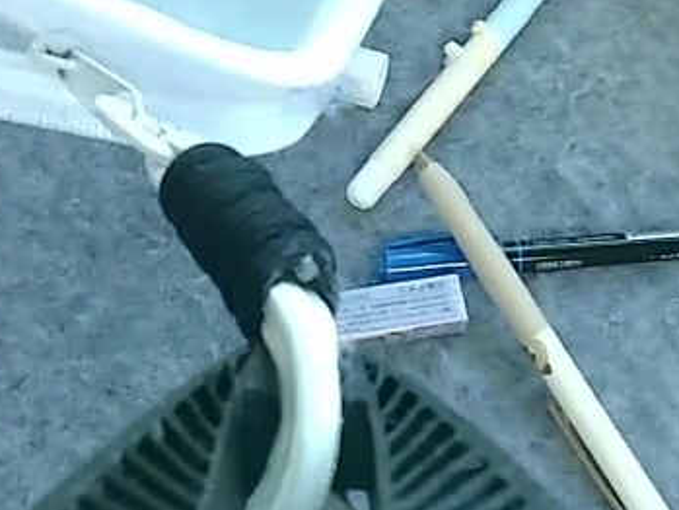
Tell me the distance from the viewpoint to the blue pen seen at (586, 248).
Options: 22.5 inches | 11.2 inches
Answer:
11.2 inches
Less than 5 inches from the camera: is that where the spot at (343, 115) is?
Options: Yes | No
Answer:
No
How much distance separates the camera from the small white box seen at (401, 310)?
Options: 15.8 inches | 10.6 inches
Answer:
10.6 inches
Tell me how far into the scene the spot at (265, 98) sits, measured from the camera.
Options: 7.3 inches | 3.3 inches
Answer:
7.3 inches
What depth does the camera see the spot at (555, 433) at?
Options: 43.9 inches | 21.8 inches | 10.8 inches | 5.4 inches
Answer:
10.8 inches
